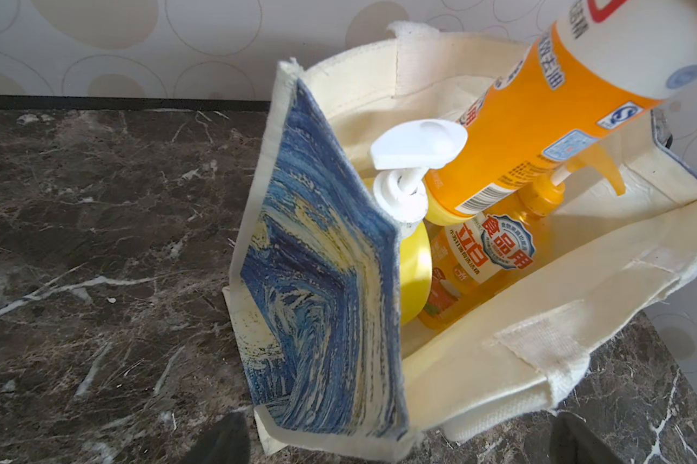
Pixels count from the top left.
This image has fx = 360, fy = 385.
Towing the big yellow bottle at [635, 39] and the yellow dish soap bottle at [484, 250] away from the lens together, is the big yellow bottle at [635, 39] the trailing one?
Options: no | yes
yes
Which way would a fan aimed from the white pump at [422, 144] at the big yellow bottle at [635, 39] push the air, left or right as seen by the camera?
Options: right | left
right
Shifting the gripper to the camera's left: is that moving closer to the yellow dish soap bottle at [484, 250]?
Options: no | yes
no
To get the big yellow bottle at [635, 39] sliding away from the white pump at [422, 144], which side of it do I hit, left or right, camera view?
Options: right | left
left
